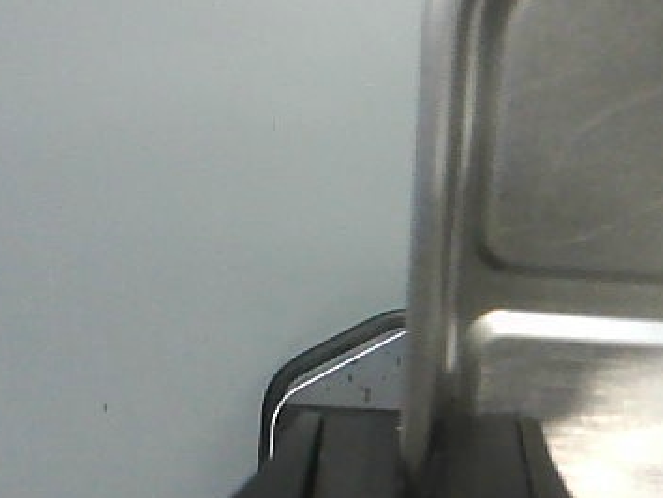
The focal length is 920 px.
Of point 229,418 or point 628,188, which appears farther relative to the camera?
point 229,418

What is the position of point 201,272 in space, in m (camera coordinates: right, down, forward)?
(-0.130, 0.024, 0.940)

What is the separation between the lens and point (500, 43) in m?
0.127

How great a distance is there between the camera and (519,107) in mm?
126

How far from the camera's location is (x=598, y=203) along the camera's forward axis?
0.124m

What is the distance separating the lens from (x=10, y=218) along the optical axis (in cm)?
103.9

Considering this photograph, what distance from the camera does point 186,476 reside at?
1045 millimetres

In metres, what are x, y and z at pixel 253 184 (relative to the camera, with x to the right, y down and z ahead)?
(-0.077, -0.064, 0.933)

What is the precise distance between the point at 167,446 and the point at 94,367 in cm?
12.1

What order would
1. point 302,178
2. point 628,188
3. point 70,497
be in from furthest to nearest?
point 70,497 > point 302,178 > point 628,188

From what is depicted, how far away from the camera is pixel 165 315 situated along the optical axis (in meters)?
0.962

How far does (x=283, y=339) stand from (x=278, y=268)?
0.348 feet

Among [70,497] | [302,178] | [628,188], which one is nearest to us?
[628,188]

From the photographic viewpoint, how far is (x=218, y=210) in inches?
36.67

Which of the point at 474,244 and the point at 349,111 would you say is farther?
the point at 349,111

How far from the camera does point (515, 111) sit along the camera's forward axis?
127mm

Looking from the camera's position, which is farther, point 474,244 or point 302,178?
point 302,178

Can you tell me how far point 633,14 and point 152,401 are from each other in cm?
89.8

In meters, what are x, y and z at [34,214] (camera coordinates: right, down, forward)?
(-0.295, -0.034, 0.957)

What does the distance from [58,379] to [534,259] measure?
34.68 inches

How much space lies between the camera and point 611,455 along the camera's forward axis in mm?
148

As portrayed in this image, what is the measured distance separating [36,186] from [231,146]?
0.789 feet

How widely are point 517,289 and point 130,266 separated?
85.8 cm
